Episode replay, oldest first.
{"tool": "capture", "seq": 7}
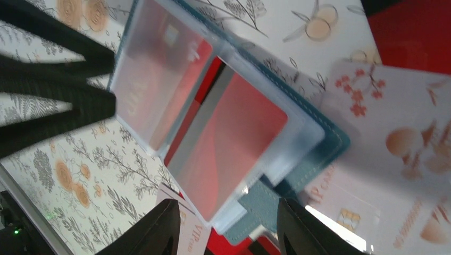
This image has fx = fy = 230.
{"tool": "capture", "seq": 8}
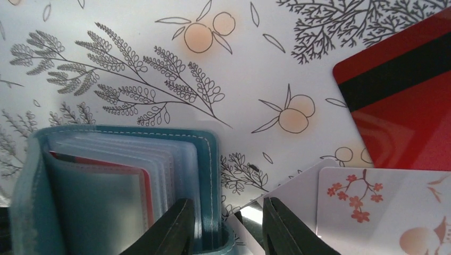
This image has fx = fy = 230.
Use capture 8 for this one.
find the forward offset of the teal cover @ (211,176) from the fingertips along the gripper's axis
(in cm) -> 0.7
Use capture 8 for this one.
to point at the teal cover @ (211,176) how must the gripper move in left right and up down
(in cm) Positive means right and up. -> (-0.8, 1.3)
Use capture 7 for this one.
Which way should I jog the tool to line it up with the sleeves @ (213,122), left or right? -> left
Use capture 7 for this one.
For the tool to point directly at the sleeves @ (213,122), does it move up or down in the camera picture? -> up
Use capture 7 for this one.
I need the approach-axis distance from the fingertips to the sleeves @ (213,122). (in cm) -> 4.7
